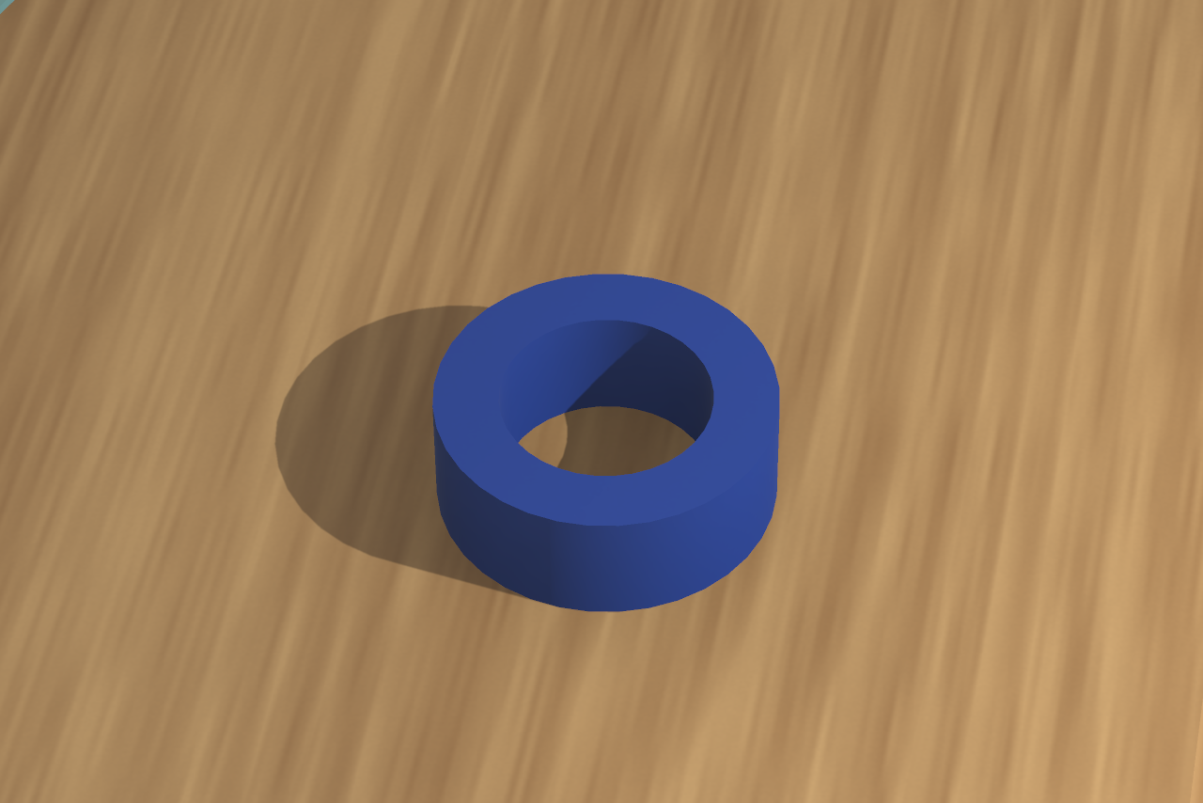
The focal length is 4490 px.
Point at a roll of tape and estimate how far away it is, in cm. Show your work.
Pixel: (606, 518)
Edges: (434, 438), (777, 448)
Apparent size = √((777 − 434)² + (448 − 438)²) = 343 px
Physical size ≈ 5.1 cm
Depth = focal length × physical size ÷ apparent size = 4490 × 5.1 ÷ 343 = 66.8 cm
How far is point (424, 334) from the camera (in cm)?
70.3
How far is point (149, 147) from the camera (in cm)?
73.2
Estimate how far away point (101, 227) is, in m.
0.720
